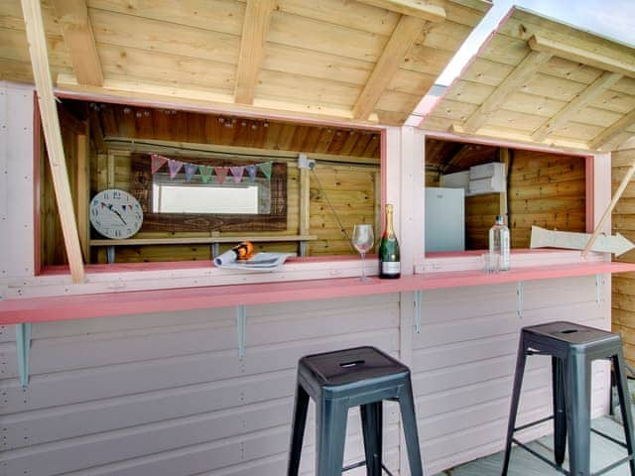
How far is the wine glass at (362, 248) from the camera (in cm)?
144.3
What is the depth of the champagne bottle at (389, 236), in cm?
156.3
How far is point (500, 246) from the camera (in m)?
1.877
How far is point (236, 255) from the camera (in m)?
1.428
